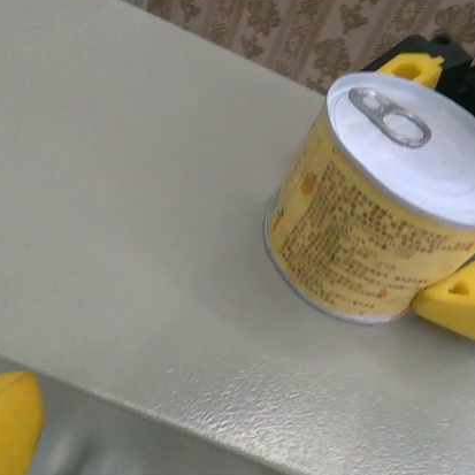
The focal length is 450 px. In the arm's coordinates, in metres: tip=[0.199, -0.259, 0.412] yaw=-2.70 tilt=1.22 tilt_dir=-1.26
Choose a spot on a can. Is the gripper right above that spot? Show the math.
Can: at (399, 184)
Where the gripper would land: (206, 461)
Error right in the picture ≈ 0.037 m
Error up in the picture ≈ 0.060 m
Picture right, in the arm's axes = (cos(yaw), sin(yaw)) = (cos(-2.70), sin(-2.70)) = (-0.904, -0.427)
Picture up, in the arm's axes = (-sin(yaw), cos(yaw)) = (0.427, -0.904)
Move = error right × picture right + error up × picture up = 0.037 × (-0.904, -0.427) + 0.060 × (0.427, -0.904) = (-0.008, -0.070) m
Goal = tip + move = (0.199, -0.259) + (-0.008, -0.070) = (0.191, -0.329) m
Distance to move = √((-0.008)² + (-0.070)²) = 0.070 m
Lined up (within 0.02 m)? 0.070 ≥ 0.02, so no
